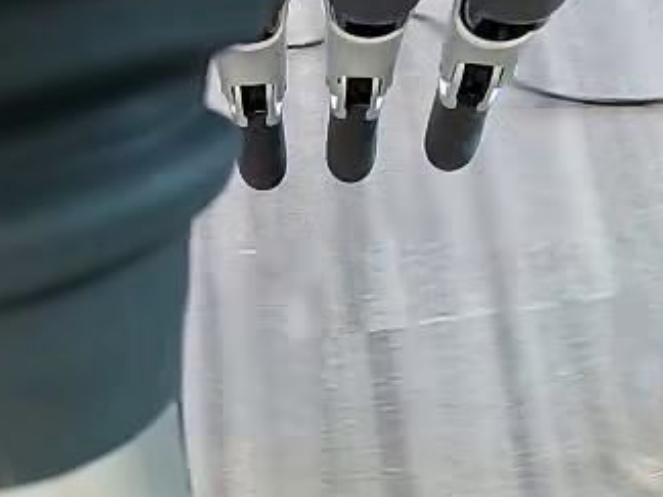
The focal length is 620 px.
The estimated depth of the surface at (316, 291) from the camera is 63.5 centimetres.
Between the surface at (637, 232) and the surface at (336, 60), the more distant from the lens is the surface at (637, 232).
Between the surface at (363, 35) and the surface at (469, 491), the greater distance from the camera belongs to the surface at (469, 491).
